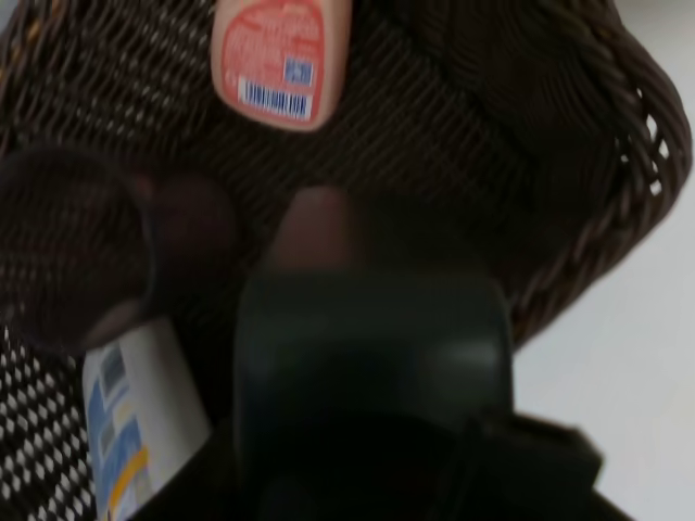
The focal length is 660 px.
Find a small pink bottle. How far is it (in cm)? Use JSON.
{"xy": [280, 60], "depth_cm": 25.1}
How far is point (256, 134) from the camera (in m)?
0.309
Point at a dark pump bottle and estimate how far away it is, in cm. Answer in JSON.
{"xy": [81, 250], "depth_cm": 32.4}
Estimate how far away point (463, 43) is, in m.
0.261
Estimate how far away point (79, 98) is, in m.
0.265
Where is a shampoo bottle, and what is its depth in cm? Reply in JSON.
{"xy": [136, 424], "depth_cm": 25.0}
